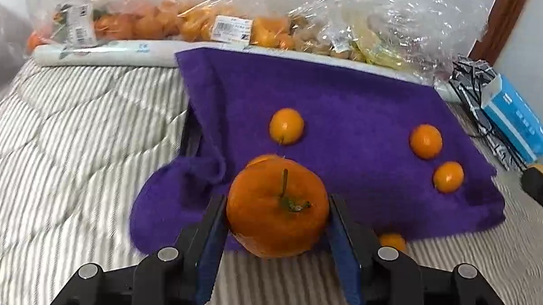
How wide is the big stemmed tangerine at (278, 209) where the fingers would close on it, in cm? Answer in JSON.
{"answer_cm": 4}
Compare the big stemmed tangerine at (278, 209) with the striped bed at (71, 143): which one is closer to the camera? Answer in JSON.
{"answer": "big stemmed tangerine"}
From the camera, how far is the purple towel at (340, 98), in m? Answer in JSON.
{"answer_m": 0.34}
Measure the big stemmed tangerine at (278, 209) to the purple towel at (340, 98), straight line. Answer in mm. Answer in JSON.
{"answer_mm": 263}
